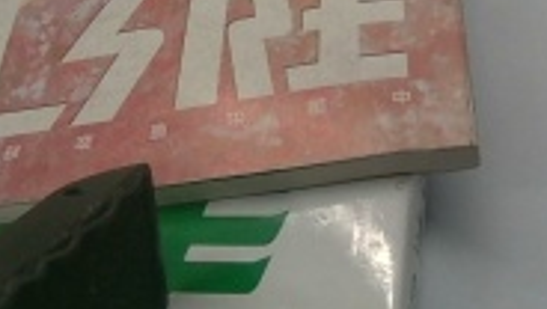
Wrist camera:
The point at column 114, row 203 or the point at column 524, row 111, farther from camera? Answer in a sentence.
When the point at column 114, row 203 and the point at column 524, row 111 are compared by camera distance, the farther is the point at column 524, row 111.
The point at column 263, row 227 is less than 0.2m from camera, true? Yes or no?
yes
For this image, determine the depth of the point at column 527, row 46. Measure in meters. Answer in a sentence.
Seen from the camera, the point at column 527, row 46 lies at a depth of 0.124m.
